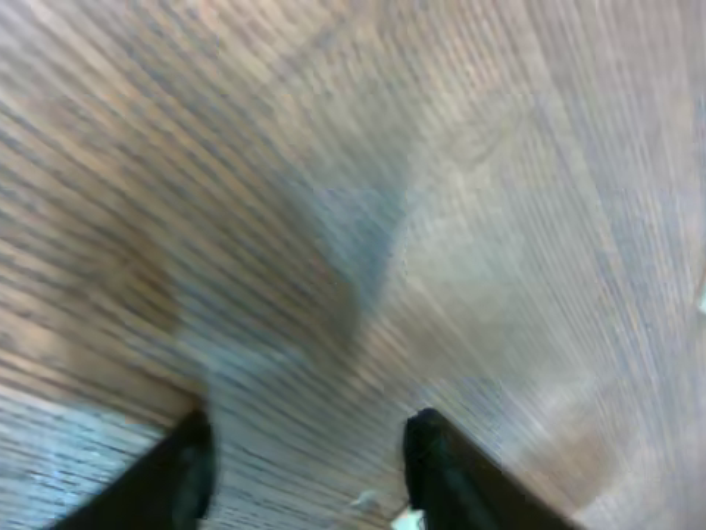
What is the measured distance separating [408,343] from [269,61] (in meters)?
0.071

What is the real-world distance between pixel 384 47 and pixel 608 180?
74 millimetres

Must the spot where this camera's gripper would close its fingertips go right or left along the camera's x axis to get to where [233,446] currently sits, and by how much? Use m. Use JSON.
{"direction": "left", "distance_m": 0.018}

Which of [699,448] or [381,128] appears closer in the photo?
[381,128]

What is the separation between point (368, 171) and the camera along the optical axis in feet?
0.280

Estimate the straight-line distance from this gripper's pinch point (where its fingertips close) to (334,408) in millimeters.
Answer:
18

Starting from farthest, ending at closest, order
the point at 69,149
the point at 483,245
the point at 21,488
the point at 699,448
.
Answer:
the point at 699,448, the point at 483,245, the point at 21,488, the point at 69,149

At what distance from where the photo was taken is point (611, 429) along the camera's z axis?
0.204m

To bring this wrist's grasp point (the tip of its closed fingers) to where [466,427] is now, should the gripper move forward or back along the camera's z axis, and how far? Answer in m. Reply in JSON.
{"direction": "forward", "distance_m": 0.051}

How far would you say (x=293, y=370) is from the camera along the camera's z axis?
0.100 metres

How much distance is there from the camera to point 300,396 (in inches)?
4.12

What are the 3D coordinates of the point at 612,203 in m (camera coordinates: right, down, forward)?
(0.066, -0.016, 0.126)

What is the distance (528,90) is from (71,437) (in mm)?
107

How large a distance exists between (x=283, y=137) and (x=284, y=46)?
1.3cm

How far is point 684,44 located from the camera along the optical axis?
0.362ft

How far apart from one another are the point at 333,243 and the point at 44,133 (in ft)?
0.161

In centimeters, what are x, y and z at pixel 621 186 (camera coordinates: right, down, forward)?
(6.7, -2.0, 12.4)

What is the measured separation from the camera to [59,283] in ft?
0.223

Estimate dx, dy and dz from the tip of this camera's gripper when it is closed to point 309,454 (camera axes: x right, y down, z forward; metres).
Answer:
(-0.002, 0.012, 0.021)

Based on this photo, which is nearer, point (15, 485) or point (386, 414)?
point (15, 485)

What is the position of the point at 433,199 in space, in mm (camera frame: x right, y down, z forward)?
(16, -13, 96)

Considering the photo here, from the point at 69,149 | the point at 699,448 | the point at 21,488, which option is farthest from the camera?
the point at 699,448

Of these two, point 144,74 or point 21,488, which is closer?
point 144,74

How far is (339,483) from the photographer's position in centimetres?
12.8

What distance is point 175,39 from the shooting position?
61mm

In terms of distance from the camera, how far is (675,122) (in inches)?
4.83

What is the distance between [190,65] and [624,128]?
0.099 meters
